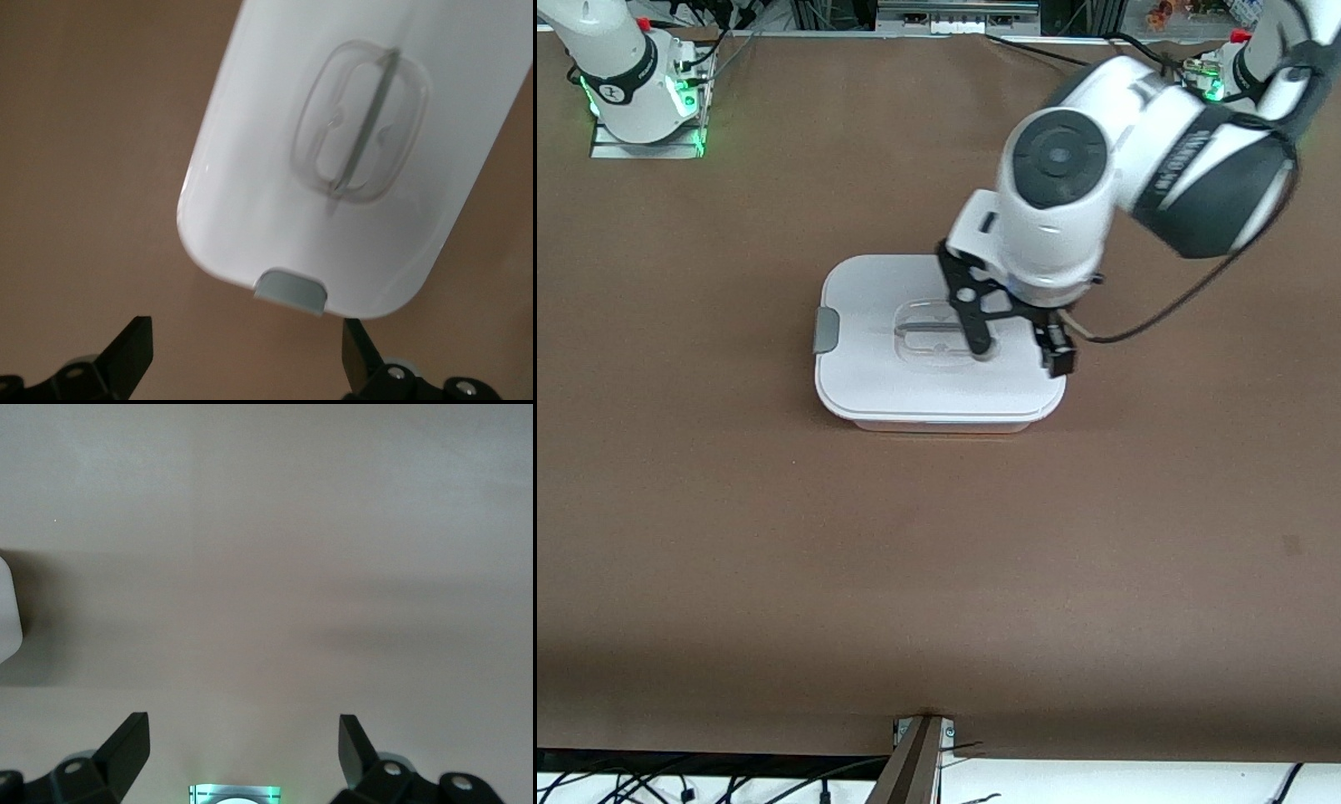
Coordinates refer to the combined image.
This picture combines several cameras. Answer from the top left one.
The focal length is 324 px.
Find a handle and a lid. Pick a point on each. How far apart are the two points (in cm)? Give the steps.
Handle: pixel (362, 137), depth ~ 26.7 cm
Lid: pixel (275, 216), depth ~ 27.6 cm
Difference across the image ~ 9.7 cm
Depth difference = 27.6 - 26.7 = 0.9 cm
Total distance = sqrt(difference across the image**2 + depth difference**2) = sqrt(9.7**2 + 0.9**2) = 9.7 cm
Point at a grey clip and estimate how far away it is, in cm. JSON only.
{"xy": [286, 290], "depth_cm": 28.9}
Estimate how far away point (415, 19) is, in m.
0.25
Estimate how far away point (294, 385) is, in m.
0.48
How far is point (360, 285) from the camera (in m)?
0.29
